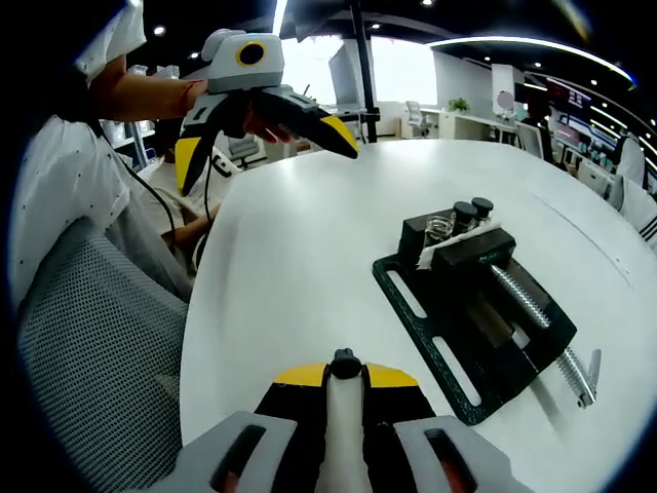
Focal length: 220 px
Q: I'd like the distance from the camera to pixel column 356, row 185. I need it in cm. Return JSON.
A: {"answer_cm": 34.0}
Q: Looking at this photo, what's the depth of the open vial near column 438, row 226 (cm)? Return JSON.
A: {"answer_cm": 14.3}
Q: Is it pixel column 430, row 104 or pixel column 325, row 271 that's farther from the camera? Return JSON.
A: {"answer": "pixel column 430, row 104"}
Q: Please verify whether the lens is less than 6.1 centimeters from the dark rubber stopper near column 346, row 361. Return JSON.
A: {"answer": false}
Q: Which lies at a shorter distance from the camera: pixel column 397, row 236 or pixel column 462, row 104? Return JSON.
A: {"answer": "pixel column 397, row 236"}
